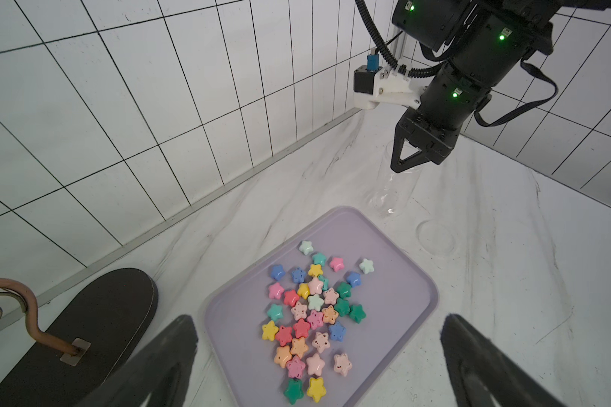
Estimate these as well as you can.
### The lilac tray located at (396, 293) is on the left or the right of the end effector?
Right

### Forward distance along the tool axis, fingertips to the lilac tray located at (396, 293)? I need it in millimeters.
Approx. 212 mm

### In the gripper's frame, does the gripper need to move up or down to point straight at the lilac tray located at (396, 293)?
Down

